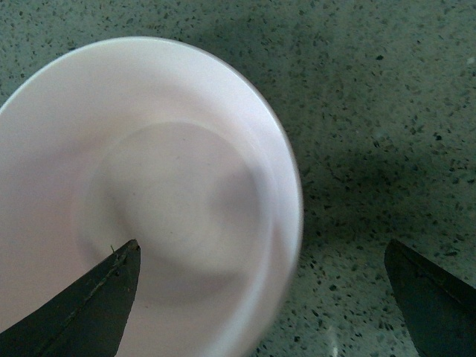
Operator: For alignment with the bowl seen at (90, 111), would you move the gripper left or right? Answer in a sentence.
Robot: For alignment with the bowl seen at (90, 111), the direction of travel is left.
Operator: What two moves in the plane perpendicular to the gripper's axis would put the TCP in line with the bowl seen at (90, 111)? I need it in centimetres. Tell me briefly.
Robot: Shift 7.0 centimetres to the left and 3.3 centimetres up.
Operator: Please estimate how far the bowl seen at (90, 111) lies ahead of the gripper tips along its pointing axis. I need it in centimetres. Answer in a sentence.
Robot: Ignoring sideways offset, the bowl seen at (90, 111) is ahead of the fingertips along the tool axis by 4.6 centimetres.
